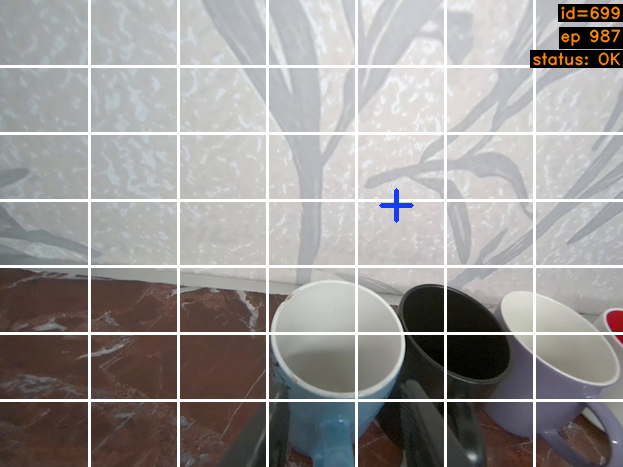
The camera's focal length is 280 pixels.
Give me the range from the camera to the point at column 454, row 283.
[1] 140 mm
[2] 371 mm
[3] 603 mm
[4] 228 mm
2
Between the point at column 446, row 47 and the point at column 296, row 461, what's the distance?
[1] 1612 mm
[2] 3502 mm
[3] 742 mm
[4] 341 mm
4
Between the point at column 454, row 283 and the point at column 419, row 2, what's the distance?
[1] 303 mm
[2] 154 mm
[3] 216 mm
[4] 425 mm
1
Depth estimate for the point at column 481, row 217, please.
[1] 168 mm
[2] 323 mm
2
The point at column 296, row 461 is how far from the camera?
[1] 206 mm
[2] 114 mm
1
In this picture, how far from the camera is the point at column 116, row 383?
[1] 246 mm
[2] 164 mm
1
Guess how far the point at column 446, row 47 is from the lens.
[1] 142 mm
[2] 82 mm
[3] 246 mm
3
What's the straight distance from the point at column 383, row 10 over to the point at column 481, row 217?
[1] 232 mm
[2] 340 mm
1
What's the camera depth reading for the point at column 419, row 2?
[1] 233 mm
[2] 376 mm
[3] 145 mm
1
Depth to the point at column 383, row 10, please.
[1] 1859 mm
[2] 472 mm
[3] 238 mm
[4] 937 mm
3
